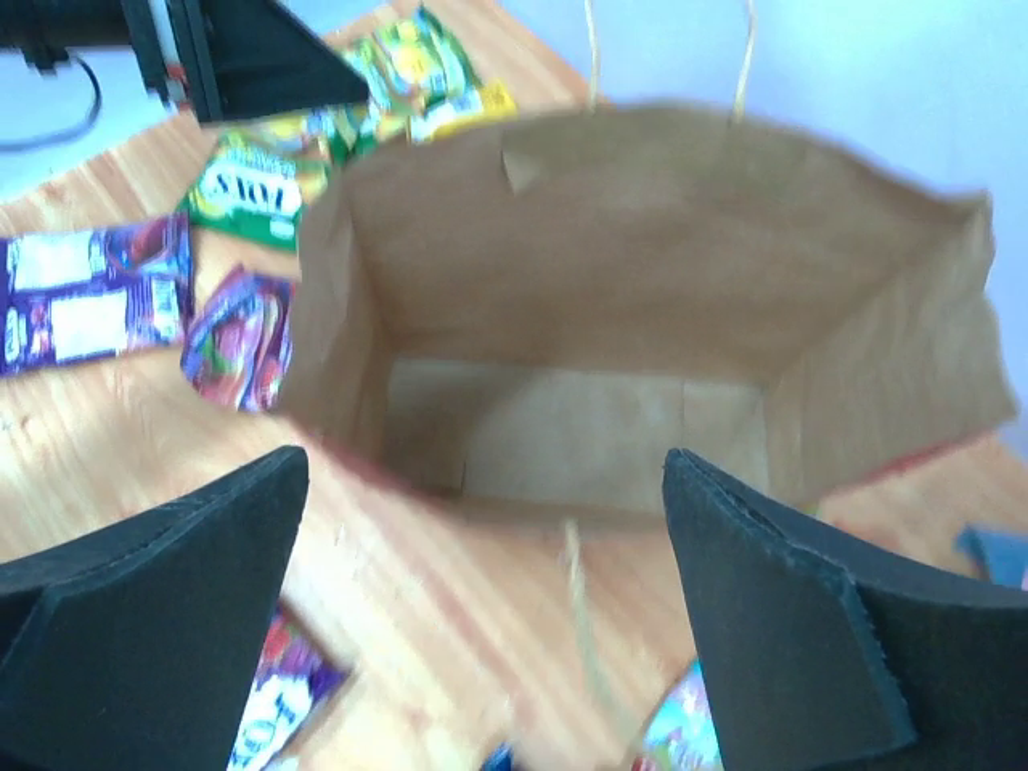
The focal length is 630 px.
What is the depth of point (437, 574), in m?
0.469
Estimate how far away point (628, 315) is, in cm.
45.2
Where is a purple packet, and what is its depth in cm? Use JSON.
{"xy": [101, 293], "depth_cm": 52.2}
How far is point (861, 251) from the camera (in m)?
0.348
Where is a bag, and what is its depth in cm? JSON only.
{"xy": [543, 301], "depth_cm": 43.9}
